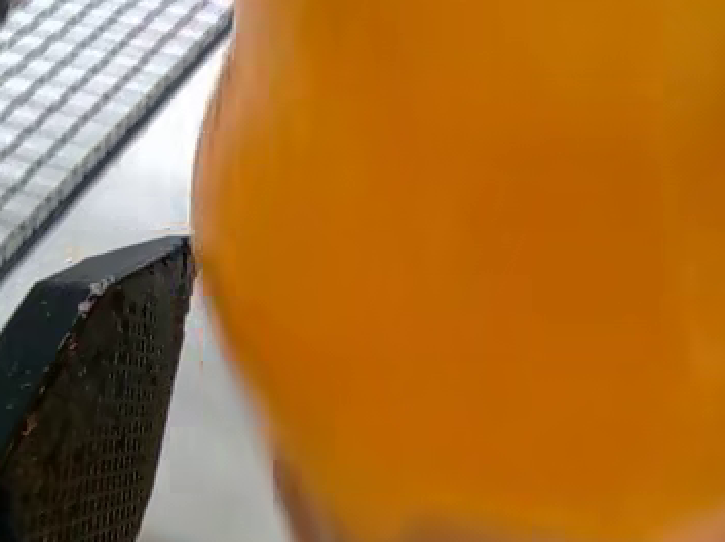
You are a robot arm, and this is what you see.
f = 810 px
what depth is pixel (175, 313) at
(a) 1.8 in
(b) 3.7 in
(b) 3.7 in
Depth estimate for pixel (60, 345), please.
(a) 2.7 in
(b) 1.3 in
(a) 2.7 in
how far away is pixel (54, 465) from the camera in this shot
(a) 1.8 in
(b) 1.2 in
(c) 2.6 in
(c) 2.6 in
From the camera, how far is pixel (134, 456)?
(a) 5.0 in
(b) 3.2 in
(b) 3.2 in
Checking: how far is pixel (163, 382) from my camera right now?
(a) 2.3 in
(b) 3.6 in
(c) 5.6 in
(b) 3.6 in
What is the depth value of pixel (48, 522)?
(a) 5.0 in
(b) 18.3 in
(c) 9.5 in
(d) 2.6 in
(d) 2.6 in
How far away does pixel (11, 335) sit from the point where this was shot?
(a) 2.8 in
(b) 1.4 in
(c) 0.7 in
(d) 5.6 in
(a) 2.8 in
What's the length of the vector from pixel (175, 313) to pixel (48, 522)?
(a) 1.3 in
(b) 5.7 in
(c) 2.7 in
(a) 1.3 in
